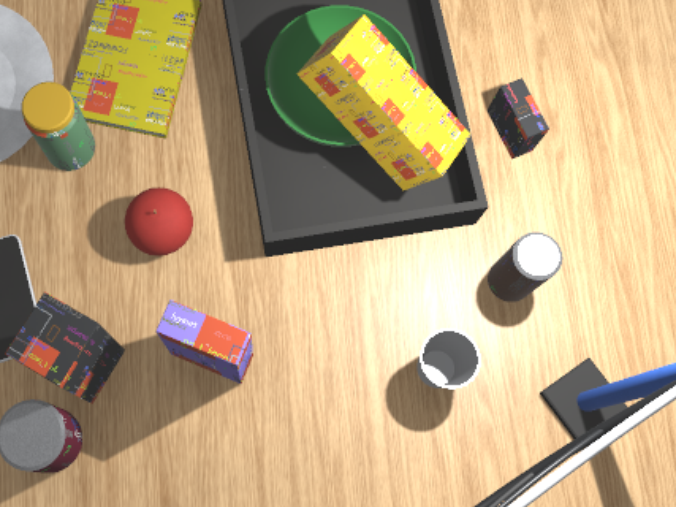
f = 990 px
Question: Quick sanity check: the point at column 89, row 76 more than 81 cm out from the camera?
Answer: yes

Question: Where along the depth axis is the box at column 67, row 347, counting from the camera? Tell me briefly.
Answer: The z-distance from the camera to the box at column 67, row 347 is 96.8 cm.

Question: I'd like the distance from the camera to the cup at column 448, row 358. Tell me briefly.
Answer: In camera coordinates, the cup at column 448, row 358 has a depth of 118.7 cm.

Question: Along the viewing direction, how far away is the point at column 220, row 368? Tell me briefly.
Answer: Measured from the camera, the point at column 220, row 368 is 108.6 cm away.

